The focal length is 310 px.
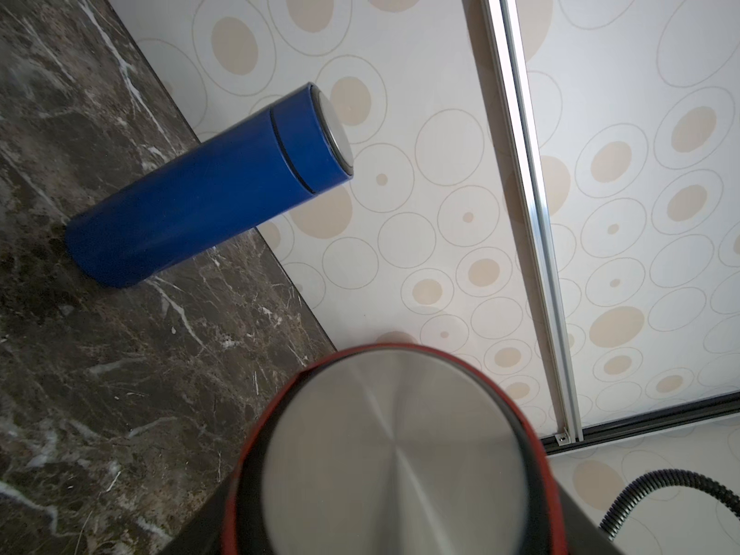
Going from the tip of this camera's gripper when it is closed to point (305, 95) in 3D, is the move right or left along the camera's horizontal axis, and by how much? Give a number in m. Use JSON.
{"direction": "left", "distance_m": 0.045}

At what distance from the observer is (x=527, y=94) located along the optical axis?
38.9 cm

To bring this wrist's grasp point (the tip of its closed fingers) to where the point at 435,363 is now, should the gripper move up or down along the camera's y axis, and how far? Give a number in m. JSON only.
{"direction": "up", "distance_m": 0.031}

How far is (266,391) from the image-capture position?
0.402m

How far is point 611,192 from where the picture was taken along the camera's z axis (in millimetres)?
482

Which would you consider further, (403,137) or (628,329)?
(628,329)

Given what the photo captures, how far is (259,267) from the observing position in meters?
0.473

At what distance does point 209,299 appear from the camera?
366 millimetres

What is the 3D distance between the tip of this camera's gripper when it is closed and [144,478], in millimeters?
252

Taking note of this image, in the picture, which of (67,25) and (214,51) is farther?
(214,51)

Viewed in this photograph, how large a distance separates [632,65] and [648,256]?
309 millimetres

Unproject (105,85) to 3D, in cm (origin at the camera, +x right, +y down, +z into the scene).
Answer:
(-26.6, -18.2, 33.0)

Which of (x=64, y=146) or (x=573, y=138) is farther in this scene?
(x=573, y=138)

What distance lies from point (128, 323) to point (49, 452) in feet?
0.311

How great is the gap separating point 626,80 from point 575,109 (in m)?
0.069

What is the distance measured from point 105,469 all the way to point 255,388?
0.164m

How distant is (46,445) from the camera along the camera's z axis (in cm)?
20.5

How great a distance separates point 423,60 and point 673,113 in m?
0.368

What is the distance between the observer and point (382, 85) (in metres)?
0.429

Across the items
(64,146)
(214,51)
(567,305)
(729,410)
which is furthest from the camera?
(729,410)

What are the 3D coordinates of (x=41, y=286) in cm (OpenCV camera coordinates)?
(-22.6, 0.5, 22.9)

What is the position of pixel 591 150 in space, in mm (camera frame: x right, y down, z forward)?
(338, -181, 453)

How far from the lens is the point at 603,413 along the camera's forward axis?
76.0 centimetres

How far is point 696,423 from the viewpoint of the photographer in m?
0.696

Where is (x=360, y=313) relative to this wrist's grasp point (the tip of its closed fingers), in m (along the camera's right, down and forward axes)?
(-0.024, 0.018, 0.543)

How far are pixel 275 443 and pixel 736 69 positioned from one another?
676 millimetres

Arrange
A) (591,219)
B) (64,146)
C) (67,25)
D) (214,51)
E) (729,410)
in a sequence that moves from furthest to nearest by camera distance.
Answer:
(729,410), (591,219), (214,51), (67,25), (64,146)
